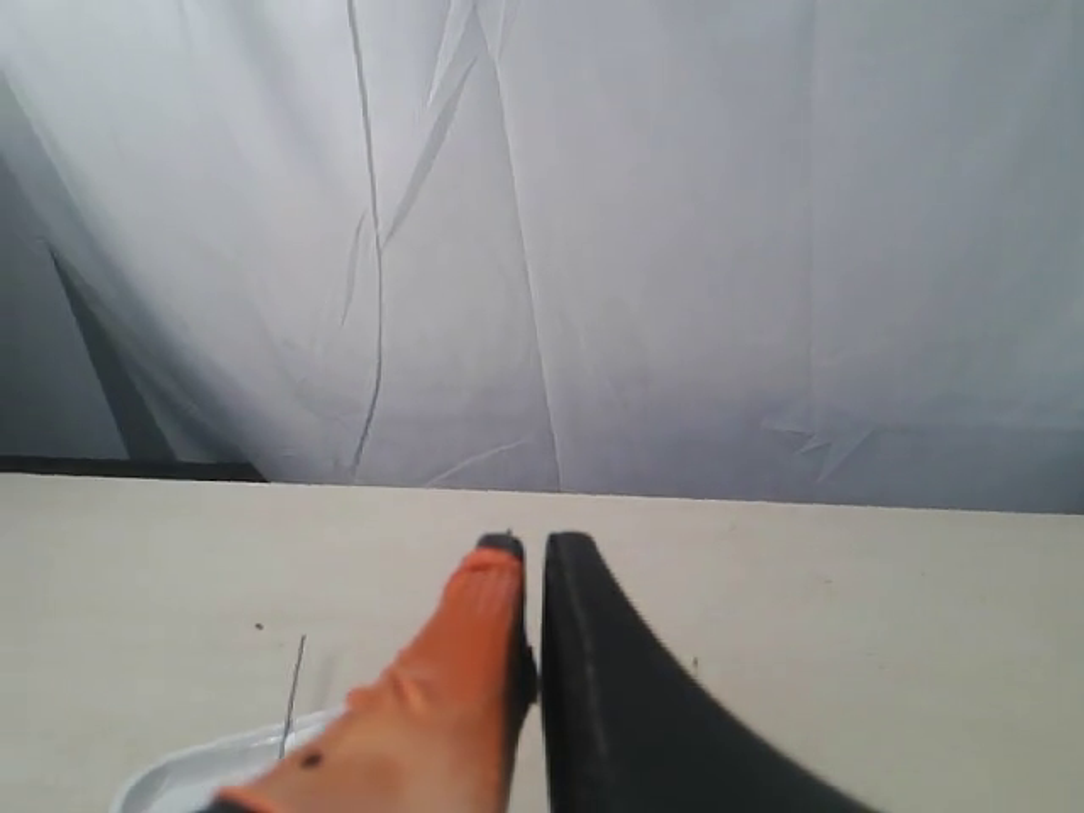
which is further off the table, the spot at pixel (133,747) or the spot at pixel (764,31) the spot at pixel (764,31)
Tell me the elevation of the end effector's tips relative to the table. 31.9 centimeters
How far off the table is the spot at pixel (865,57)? 32.4 centimeters
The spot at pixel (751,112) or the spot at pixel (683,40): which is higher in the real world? the spot at pixel (683,40)
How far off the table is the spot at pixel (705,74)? 32.1 centimeters
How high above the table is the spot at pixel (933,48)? 32.6 centimeters
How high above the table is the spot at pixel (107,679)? 0.0 centimeters
